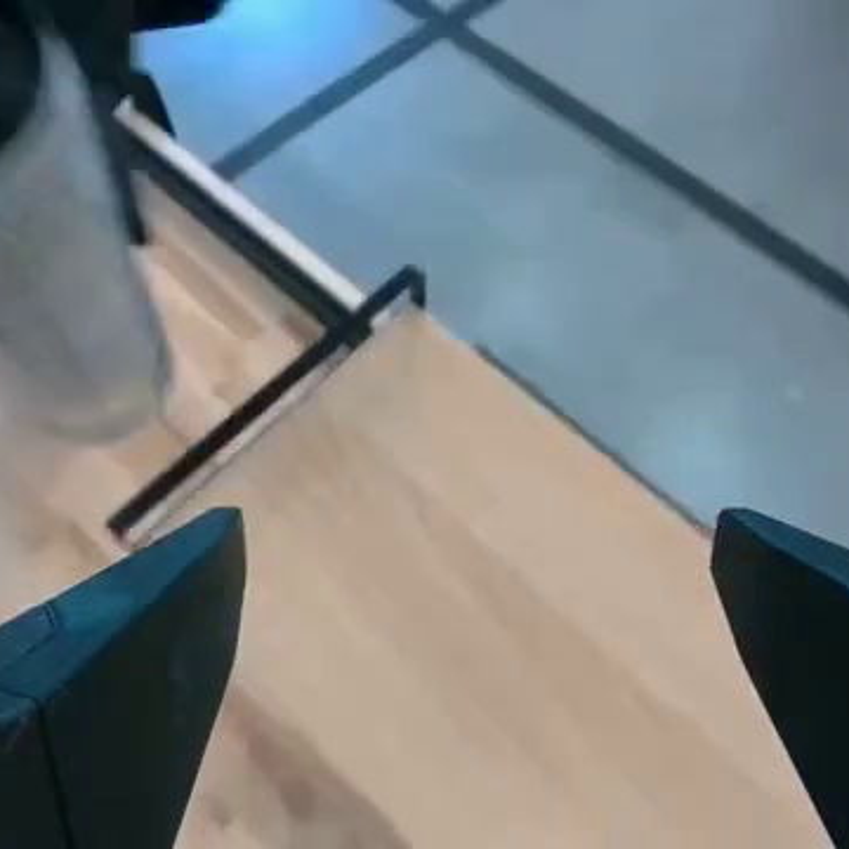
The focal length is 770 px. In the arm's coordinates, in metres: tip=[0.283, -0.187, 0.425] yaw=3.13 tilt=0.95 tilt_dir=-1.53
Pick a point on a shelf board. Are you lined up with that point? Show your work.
Shelf board: at (456, 543)
Spot straight below the gripper: (493, 806)
Gap right in the image ≈ -0.014 m
Gap up in the image ≈ 0.115 m
Image right, in the arm's axes = (cos(yaw), sin(yaw)) = (cos(3.13), sin(3.13)) = (-1.000, 0.012)
Image up, in the arm's axes = (-sin(yaw), cos(yaw)) = (-0.012, -1.000)
Move = gap right × image right + gap up × image up = -0.014 × (-1.000, 0.012) + 0.115 × (-0.012, -1.000) = (0.013, -0.115) m
Target = tip + move = (0.283, -0.187) + (0.013, -0.115) = (0.296, -0.302) m
Length of the move = √(0.013² + (-0.115)²) = 0.116 m
Lined up (within 0.02 m)? 0.116 ≥ 0.02, so no
